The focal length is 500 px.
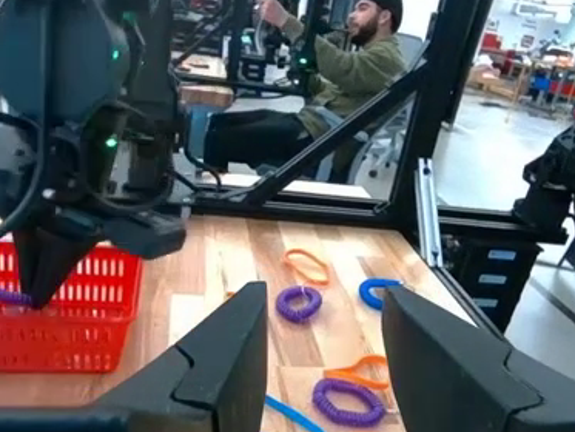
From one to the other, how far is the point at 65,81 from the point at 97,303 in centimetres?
24.2

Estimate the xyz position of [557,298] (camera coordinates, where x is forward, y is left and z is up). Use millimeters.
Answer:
(2606, -1411, -432)

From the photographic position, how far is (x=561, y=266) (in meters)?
3.019

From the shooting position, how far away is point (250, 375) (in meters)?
0.080

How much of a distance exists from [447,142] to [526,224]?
10.569 feet

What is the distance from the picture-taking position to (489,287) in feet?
2.588

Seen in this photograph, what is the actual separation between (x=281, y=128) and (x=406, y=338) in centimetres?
163.8

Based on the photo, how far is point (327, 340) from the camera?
0.460 m

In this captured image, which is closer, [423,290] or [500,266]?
[423,290]

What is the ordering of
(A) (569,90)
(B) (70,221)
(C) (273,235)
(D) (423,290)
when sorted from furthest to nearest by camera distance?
(A) (569,90)
(C) (273,235)
(D) (423,290)
(B) (70,221)

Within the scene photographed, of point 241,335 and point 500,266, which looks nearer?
point 241,335

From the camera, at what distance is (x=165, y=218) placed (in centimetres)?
34.2

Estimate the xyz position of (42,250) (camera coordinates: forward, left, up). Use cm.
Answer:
(34.1, 16.9, -2.4)

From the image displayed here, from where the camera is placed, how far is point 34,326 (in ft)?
1.111

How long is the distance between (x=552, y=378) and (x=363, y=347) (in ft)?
1.333

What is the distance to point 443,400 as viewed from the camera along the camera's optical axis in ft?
0.250

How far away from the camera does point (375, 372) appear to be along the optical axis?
0.427 meters

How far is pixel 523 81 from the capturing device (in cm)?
434.4

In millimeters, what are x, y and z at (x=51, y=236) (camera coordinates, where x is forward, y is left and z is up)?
(329, 157, -14)

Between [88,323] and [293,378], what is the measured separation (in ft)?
0.542

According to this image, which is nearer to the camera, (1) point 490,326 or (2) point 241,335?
(2) point 241,335

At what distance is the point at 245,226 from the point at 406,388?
1.923 feet

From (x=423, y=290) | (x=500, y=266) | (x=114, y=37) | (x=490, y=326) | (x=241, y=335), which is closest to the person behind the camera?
(x=241, y=335)
